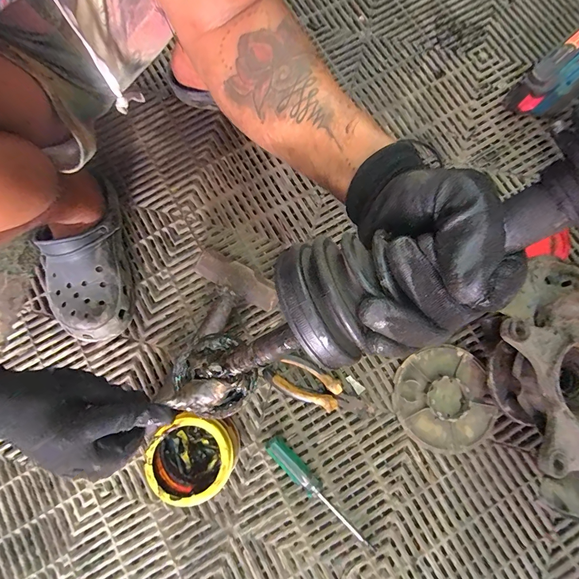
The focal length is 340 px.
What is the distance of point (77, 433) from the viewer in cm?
28.4

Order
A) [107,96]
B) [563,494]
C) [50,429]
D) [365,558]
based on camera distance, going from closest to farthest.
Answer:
1. [50,429]
2. [563,494]
3. [107,96]
4. [365,558]

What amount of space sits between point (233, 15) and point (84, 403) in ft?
1.13

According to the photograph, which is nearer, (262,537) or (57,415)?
(57,415)

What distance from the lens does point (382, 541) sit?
1.427ft

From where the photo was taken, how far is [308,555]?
43.3 cm

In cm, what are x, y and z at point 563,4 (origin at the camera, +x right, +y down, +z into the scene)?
(45.6, -47.5, 56.2)

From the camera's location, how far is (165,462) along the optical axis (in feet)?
1.46

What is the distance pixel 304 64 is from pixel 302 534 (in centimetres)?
51.6

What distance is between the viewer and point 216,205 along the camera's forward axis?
0.53 meters

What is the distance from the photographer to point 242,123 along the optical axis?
28.6 cm

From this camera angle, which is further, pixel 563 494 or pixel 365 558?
pixel 365 558

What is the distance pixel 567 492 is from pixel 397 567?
0.22 metres

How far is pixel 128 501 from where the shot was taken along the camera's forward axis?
0.45m

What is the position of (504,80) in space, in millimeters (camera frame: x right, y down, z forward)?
(348, -338, 545)

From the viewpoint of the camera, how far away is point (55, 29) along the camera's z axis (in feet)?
0.94

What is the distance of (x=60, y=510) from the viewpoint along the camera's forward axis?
0.46m

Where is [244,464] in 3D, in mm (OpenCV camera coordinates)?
(-61, 240, 463)

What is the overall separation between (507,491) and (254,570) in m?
0.35

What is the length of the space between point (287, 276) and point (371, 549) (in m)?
0.41

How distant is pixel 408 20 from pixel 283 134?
0.51 m

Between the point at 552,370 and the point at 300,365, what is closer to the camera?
the point at 552,370

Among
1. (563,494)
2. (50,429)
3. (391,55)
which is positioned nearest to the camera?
(50,429)
